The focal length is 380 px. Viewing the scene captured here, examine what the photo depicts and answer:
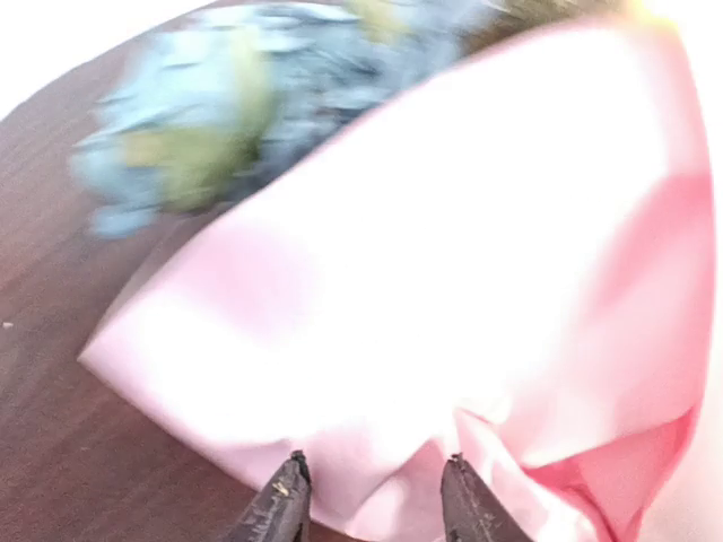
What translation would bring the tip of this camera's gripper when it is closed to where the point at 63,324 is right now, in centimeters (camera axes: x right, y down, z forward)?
(-15.0, -3.2, 4.8)

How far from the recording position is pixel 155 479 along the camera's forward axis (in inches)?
4.77

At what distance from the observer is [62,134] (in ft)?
0.630

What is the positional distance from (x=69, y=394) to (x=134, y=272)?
0.066 meters

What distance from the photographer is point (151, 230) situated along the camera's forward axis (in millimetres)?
167

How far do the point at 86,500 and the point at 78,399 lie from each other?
0.149 ft

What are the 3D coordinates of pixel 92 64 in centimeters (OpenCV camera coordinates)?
(-24.1, -18.7, 22.8)

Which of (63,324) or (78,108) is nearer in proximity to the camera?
(63,324)

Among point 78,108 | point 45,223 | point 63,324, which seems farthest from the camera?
point 78,108

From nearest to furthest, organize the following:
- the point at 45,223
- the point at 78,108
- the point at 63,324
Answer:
the point at 63,324 → the point at 45,223 → the point at 78,108

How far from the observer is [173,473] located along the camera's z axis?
0.405 ft

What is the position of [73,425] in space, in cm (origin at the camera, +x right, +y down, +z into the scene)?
(-13.1, 6.3, 12.4)

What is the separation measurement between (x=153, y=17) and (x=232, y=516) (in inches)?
15.19

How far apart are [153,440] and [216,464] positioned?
0.029m

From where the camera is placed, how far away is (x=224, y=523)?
11.8cm

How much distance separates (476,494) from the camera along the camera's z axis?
71 mm

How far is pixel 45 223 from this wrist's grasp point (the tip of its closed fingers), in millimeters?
220

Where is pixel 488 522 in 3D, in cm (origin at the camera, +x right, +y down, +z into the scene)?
(2.3, 4.6, 6.1)

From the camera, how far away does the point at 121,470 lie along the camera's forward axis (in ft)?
0.394

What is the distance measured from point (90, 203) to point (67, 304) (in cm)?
6.1

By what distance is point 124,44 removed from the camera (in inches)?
9.51

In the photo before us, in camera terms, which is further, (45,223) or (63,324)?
(45,223)

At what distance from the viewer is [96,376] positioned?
0.441 ft
